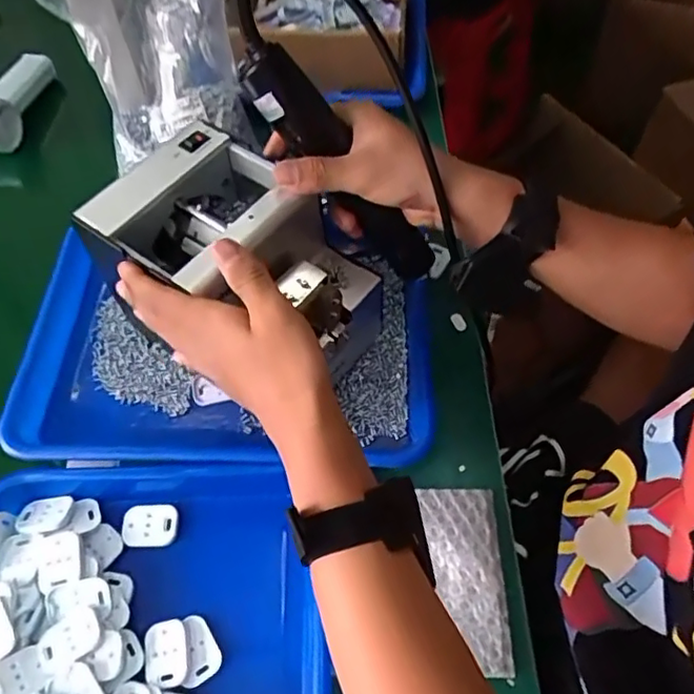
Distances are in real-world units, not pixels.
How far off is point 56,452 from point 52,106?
481 mm

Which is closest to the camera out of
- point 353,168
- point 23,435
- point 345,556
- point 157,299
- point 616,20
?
point 345,556

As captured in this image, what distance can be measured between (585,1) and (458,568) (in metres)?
1.640

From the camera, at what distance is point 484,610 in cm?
41.9

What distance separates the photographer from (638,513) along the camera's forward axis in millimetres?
412

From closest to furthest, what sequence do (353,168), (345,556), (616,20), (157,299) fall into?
1. (345,556)
2. (157,299)
3. (353,168)
4. (616,20)

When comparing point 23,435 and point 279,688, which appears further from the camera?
point 23,435

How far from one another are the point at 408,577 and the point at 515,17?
4.759ft

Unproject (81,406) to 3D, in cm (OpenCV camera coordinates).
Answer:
(-21.6, 4.8, 50.2)

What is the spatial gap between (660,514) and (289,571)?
25.2 centimetres

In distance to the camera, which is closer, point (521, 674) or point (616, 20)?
point (521, 674)

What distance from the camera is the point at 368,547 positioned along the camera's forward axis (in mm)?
318

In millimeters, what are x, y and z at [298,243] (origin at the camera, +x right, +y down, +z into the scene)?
(-38, -80, 476)

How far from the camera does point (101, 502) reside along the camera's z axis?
0.466 meters

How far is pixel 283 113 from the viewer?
41.0 centimetres

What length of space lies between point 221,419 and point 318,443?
0.183 m

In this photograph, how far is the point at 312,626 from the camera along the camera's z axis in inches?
16.62

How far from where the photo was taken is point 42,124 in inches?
29.26

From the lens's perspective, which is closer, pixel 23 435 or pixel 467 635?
pixel 467 635

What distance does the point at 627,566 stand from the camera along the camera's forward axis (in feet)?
1.305

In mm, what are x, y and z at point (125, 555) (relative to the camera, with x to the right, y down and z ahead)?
(-158, 149, 442)

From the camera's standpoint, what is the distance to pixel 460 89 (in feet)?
4.642
